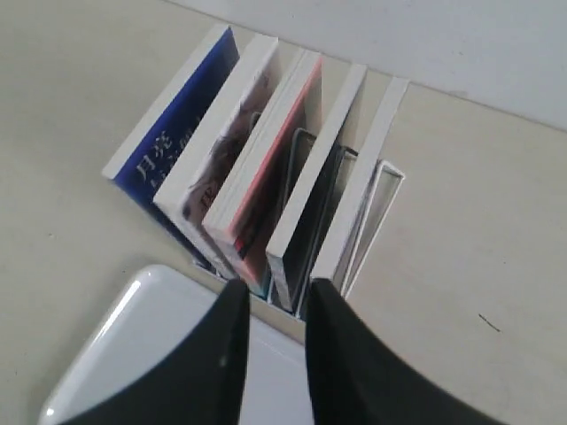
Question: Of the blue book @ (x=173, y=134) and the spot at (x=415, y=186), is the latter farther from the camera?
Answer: Yes

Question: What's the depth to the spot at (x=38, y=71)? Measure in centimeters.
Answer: Depth: 63.6 cm.

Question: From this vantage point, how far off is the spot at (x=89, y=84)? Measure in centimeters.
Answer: Roughly 61.1 cm from the viewpoint.

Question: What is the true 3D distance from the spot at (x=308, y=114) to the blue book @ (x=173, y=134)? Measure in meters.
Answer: My estimate is 0.104 m.

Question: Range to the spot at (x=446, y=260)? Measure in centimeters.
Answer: 43.8 cm, roughly.

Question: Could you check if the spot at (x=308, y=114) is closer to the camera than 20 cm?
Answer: No

